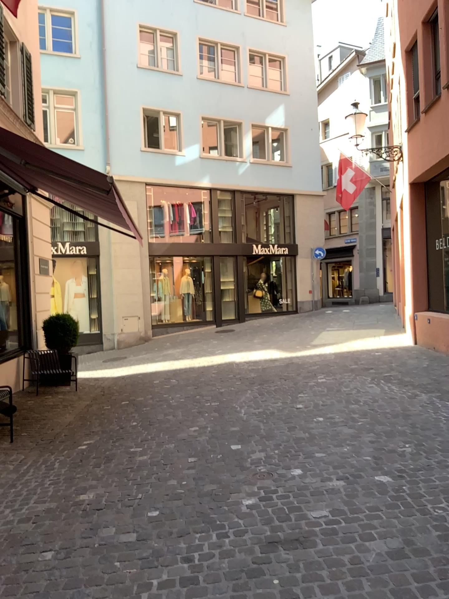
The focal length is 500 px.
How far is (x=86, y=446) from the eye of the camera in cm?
473

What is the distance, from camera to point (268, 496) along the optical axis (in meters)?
3.20

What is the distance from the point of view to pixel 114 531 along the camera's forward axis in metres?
2.92

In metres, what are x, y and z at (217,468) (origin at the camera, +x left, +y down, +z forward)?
(0.06, 1.30, 3.83)

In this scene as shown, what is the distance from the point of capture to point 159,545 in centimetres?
270

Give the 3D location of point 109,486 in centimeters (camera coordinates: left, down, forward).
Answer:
(85, 138, 366)

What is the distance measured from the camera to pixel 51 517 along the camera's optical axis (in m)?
3.22

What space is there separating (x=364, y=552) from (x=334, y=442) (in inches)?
68.2

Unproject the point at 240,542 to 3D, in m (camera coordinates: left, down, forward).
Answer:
(-0.08, 1.29, 2.64)

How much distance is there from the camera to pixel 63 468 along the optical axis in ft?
13.7

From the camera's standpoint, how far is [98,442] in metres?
4.85

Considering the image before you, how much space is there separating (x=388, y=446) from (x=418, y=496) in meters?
0.90

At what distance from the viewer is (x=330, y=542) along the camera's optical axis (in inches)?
101

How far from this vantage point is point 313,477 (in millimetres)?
3455
